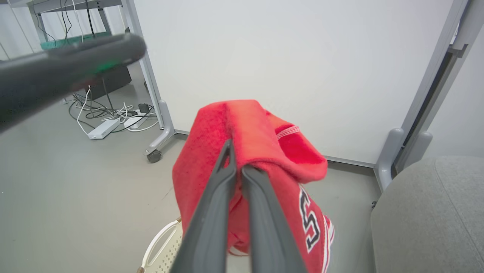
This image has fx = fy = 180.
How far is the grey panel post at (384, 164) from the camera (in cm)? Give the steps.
Actual size ≈ 20.5 cm
Opposite edges: (379, 185), (395, 128)
Apparent size = √((395 − 379)² + (185 − 128)²) = 59 px
Distance from the camera = focal length × actual size ÷ apparent size = 180 × 20.5 ÷ 59 = 62.5 cm
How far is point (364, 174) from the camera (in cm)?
75.0
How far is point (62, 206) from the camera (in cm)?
69.6
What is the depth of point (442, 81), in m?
0.477
